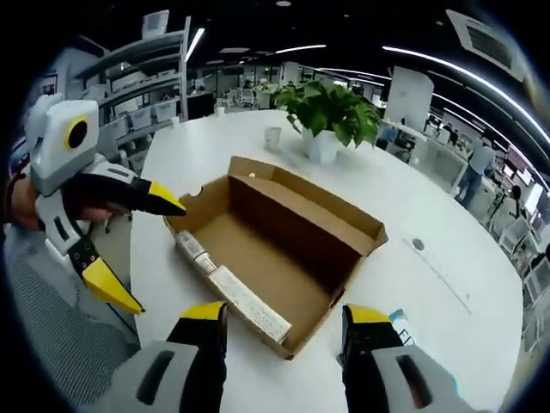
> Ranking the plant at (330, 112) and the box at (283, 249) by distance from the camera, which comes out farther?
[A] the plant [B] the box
A
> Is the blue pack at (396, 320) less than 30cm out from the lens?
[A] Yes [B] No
A
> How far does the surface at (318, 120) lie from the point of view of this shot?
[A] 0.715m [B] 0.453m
B
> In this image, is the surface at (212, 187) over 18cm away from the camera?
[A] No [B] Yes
B
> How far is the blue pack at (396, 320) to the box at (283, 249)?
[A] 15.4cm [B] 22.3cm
B
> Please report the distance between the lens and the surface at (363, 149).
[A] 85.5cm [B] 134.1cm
A
